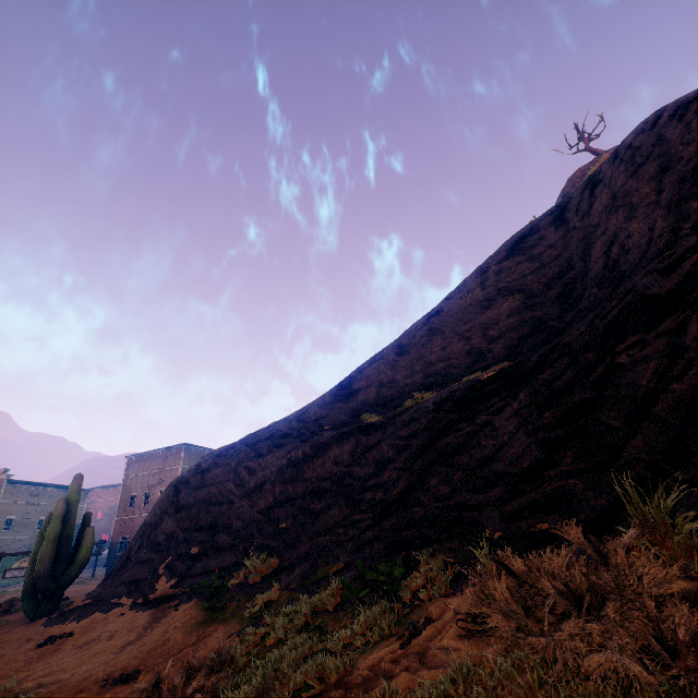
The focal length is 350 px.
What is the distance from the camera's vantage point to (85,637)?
281 inches

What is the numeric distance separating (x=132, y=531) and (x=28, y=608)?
27809 mm

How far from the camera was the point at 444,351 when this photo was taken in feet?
44.7

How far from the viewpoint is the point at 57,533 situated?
35.0ft

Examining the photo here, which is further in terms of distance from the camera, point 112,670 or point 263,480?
point 263,480

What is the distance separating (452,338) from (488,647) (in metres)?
12.0

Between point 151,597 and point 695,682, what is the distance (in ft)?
33.9

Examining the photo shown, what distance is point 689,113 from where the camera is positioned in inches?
318

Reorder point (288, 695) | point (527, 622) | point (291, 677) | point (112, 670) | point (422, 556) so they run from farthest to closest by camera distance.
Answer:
point (112, 670)
point (422, 556)
point (291, 677)
point (288, 695)
point (527, 622)

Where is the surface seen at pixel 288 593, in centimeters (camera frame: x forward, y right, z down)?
(619, -107, 434)

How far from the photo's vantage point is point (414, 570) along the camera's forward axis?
484 centimetres

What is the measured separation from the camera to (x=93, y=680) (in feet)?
16.8

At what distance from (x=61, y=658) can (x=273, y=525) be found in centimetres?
458

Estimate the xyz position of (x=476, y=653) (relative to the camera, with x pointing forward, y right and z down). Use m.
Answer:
(2.24, 0.82, 1.96)

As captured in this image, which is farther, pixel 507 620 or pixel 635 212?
pixel 635 212

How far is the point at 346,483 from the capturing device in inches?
364

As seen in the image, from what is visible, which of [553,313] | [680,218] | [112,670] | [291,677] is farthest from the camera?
[553,313]

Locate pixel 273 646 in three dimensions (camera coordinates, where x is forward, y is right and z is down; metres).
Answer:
(4.63, -1.01, 3.94)

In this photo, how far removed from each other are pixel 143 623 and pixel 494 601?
8.38 m

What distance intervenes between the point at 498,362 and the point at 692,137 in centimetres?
667

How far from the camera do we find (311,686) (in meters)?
3.01

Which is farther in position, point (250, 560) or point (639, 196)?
point (639, 196)

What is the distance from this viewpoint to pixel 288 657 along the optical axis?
3.99m
